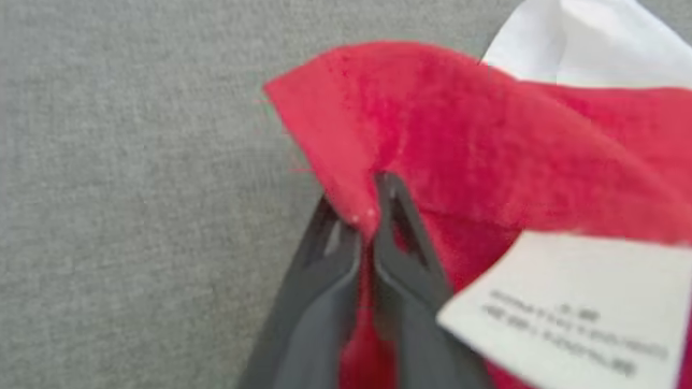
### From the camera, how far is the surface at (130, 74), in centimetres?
15.0 cm.

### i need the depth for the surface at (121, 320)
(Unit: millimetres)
118 mm.

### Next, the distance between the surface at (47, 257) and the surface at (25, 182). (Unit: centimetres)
2.1 cm.

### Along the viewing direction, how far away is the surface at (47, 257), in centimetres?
12.0 cm.

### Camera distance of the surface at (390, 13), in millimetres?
189 mm.

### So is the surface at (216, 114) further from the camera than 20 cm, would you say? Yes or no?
No.

